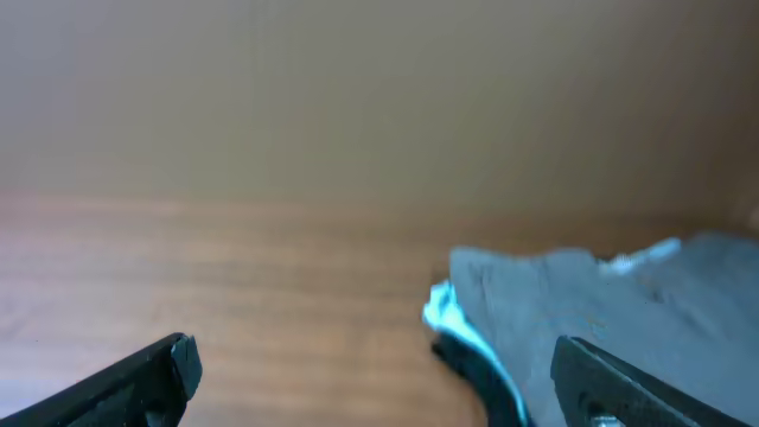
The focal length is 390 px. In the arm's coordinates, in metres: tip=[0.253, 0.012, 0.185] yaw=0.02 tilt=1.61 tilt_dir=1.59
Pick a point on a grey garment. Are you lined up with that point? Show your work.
Grey garment: pixel (670, 314)
Going straight down, the gripper lands: below the picture
Offset right in the picture ≈ 0.272 m
Offset up in the picture ≈ 0.218 m
Picture right, in the arm's axes = (cos(yaw), sin(yaw)) = (cos(0.02), sin(0.02)) = (1.000, 0.020)
Picture up, in the arm's axes = (-sin(yaw), cos(yaw)) = (-0.020, 1.000)
Move = offset right * picture right + offset up * picture up = 0.272 * (1.000, 0.020) + 0.218 * (-0.020, 1.000) = (0.268, 0.223) m
Goal = tip + move = (0.253, 0.012) + (0.268, 0.223) = (0.521, 0.235) m
Length of the move = sqrt(0.268^2 + 0.223^2) = 0.349 m
Lined up (within 0.02 m)? 0.349 >= 0.02, so no
